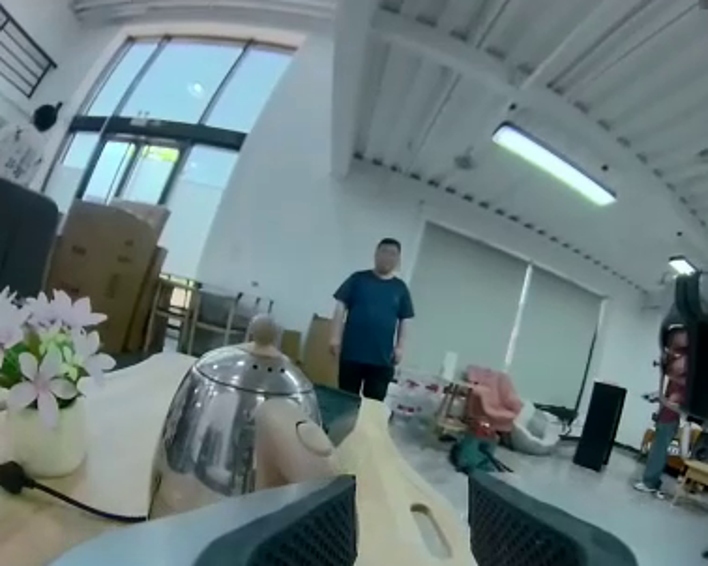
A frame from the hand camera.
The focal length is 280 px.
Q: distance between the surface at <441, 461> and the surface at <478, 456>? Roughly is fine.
0.4m
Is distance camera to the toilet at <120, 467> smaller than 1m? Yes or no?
I can't find the toilet in this picture.
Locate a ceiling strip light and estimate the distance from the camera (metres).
<553, 163>, 1.8m
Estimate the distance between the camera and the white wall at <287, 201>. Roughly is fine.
3.5m
